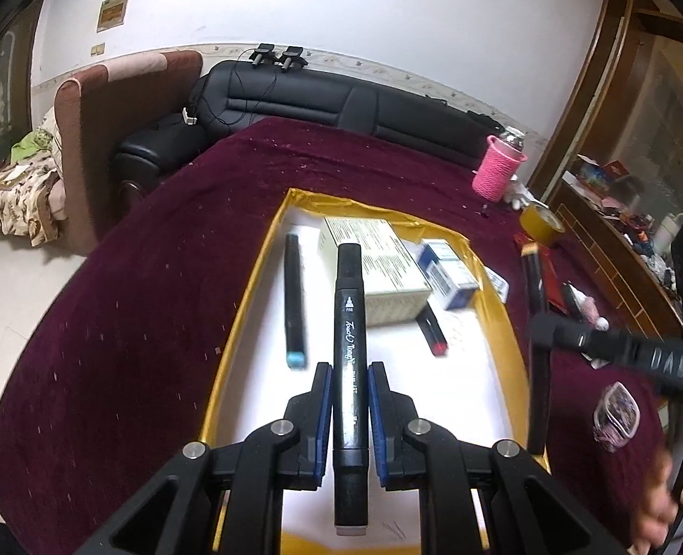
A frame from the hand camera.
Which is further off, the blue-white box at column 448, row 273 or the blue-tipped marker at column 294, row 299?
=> the blue-white box
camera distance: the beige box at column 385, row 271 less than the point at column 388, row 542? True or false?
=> false
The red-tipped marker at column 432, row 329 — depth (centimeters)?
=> 24.9 cm
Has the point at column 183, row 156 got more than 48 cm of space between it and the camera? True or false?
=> true
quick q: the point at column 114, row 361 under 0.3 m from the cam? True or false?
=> true
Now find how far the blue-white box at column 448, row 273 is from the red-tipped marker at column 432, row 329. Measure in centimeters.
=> 6.8 cm
